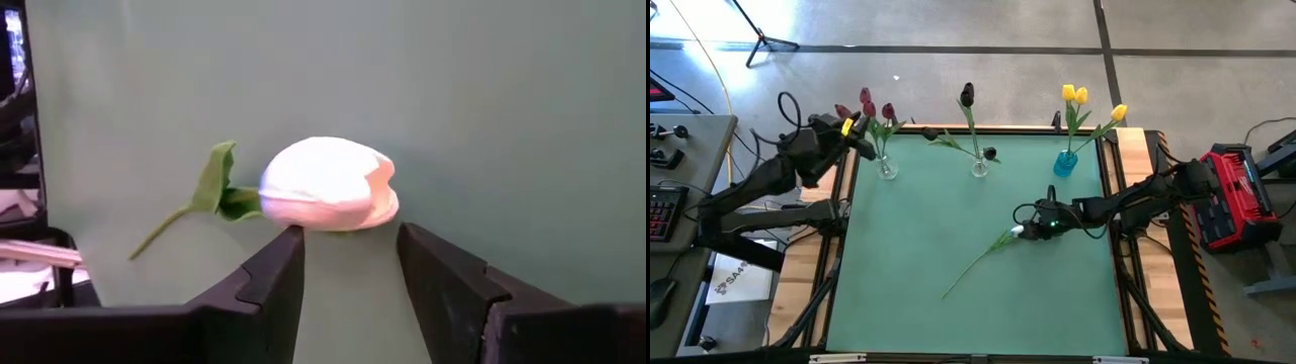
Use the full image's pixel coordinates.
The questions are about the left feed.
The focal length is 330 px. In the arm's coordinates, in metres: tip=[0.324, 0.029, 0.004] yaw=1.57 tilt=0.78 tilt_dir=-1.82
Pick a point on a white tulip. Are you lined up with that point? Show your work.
White tulip: at (327, 184)
Spot straight below the gripper: (382, 229)
Error right in the image ≈ -0.002 m
Error up in the image ≈ 0.019 m
Image right, in the arm's axes = (cos(yaw), sin(yaw)) = (cos(1.57), sin(1.57)) = (0.001, 1.000)
Image up, in the arm's axes = (-sin(yaw), cos(yaw)) = (-1.000, 0.001)
Move = error right * image right + error up * image up = -0.002 * (0.001, 1.000) + 0.019 * (-1.000, 0.001) = (-0.019, -0.002) m
Target = tip + move = (0.324, 0.029) + (-0.019, -0.002) = (0.305, 0.027) m
Distance to move = sqrt((-0.019)^2 + (-0.002)^2) = 0.019 m
Lined up (within 0.02 m)? 0.019 < 0.02, so yes
